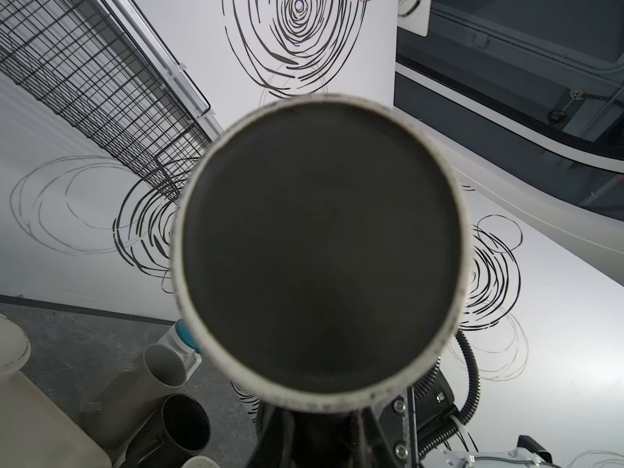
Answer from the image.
- point (265, 436) camera distance (millimetres): 63
- point (612, 57) range from camera (millimetres): 1435
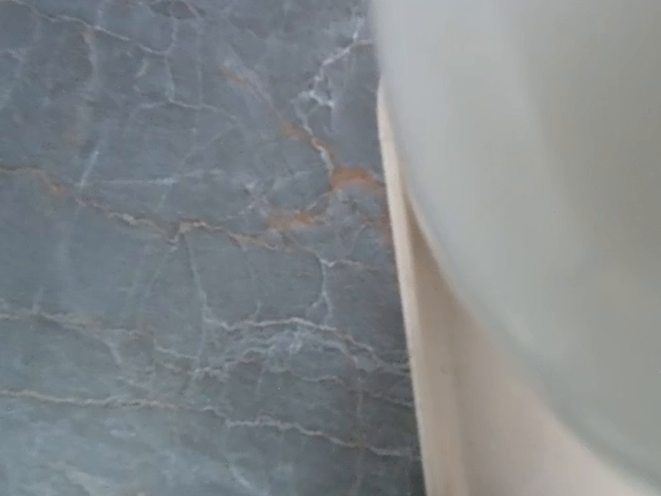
- point (254, 80) camera distance (millimetres): 114
- point (200, 305) range from camera (millimetres): 110
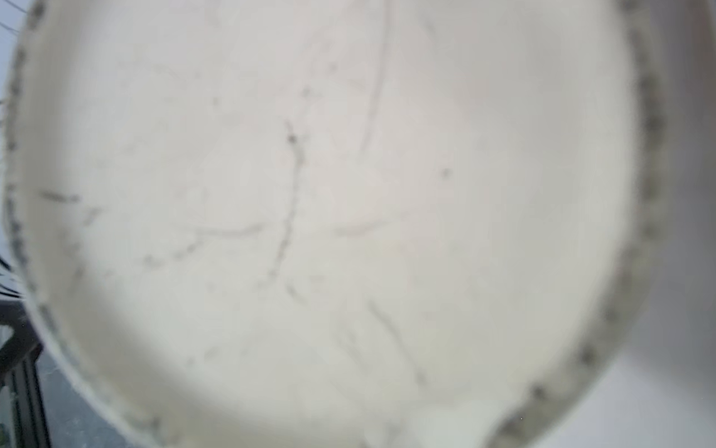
- point (261, 32) camera distance (millimetres): 58
- point (668, 358) range from camera (millimetres): 171
